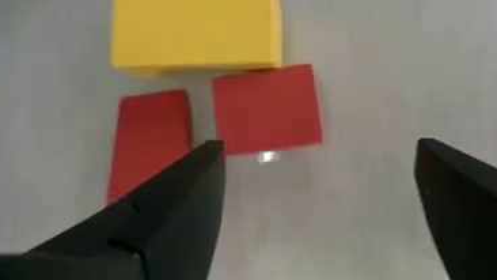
If I want the fingers aimed exactly at the yellow block seen at 185,27, how do I shift them without going forward in cm?
Answer: Left by 5.0 cm, up by 1.8 cm.
By how much should the gripper move forward to bring its tips level with the yellow block seen at 185,27 in cm?
Answer: 6.7 cm.
Given the gripper's current pointing direction, how far ahead of the fingertips is the red block seen at 266,103 in cm?
Answer: 6.2 cm.
